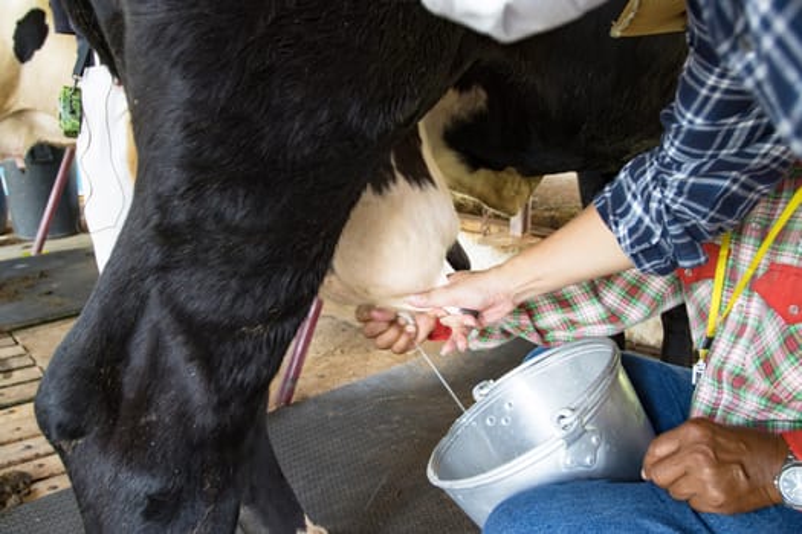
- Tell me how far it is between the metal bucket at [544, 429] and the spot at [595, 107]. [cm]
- Somewhere around 55 centimetres.
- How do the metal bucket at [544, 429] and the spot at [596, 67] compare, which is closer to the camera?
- The metal bucket at [544, 429] is closest.
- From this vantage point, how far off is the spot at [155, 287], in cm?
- Somewhere near 126 centimetres.
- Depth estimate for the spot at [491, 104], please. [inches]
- The spot at [491, 104] sits about 67 inches away.
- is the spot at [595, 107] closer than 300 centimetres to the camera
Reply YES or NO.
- YES.
